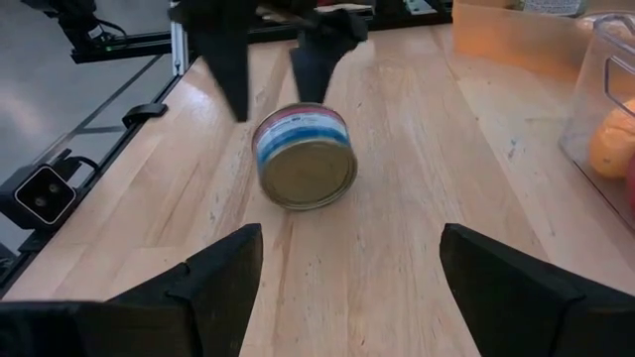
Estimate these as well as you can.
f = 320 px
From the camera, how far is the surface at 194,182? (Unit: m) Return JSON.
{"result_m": 0.327}
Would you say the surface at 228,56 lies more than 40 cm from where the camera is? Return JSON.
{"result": false}
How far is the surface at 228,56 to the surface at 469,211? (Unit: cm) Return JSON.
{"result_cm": 21.6}
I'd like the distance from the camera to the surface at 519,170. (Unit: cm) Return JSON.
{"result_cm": 28.4}
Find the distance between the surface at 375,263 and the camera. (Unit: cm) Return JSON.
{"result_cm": 23.4}
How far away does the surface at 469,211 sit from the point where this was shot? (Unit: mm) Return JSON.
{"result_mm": 258}
